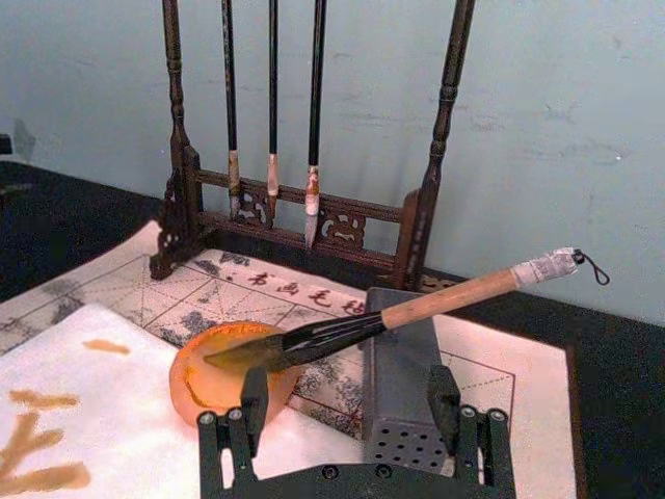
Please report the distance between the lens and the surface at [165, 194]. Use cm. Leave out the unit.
40.8
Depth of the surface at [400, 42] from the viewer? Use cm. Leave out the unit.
40.1
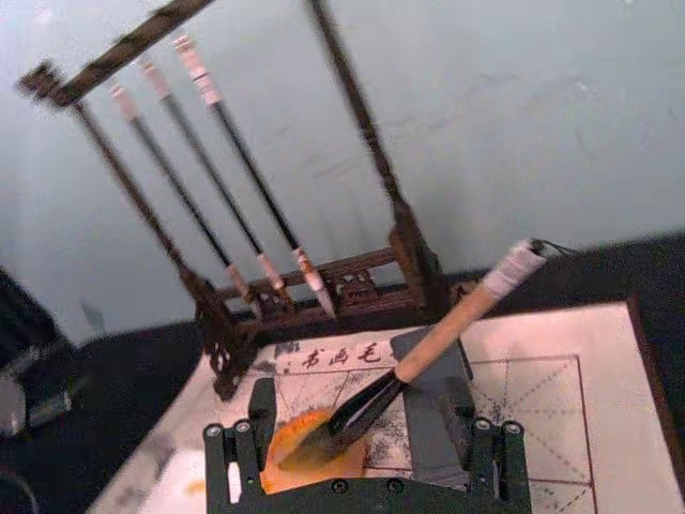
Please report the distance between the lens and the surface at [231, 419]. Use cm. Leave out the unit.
43.6
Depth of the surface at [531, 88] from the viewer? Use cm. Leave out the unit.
35.6
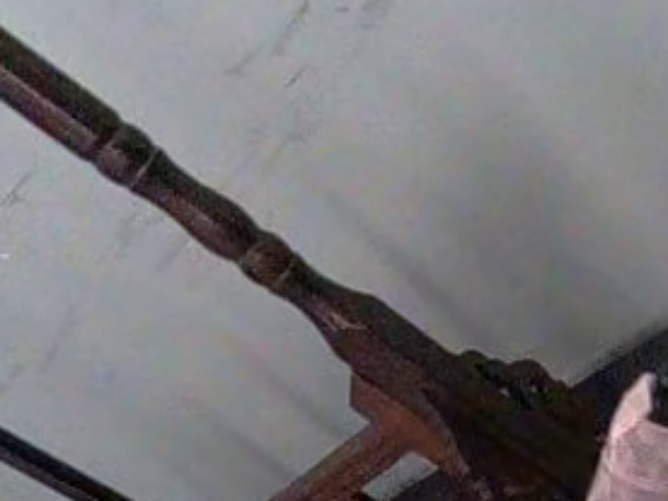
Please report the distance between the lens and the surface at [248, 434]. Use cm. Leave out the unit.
46.3
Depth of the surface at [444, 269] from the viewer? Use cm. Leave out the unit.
37.6
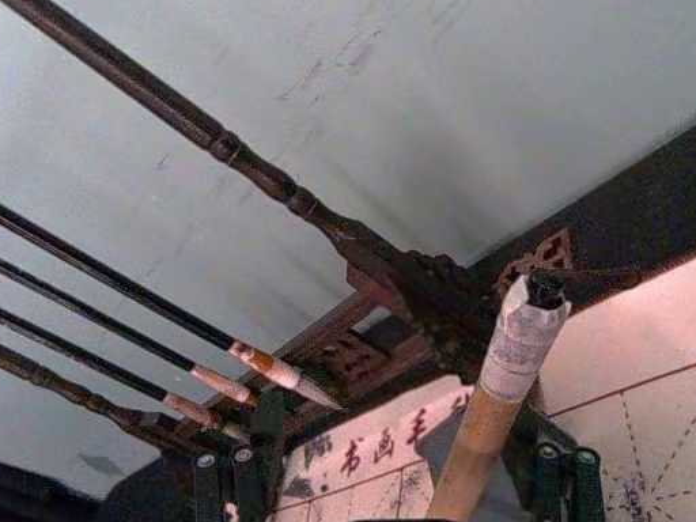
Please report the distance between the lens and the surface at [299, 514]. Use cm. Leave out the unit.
40.6
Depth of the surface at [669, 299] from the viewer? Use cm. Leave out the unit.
24.8
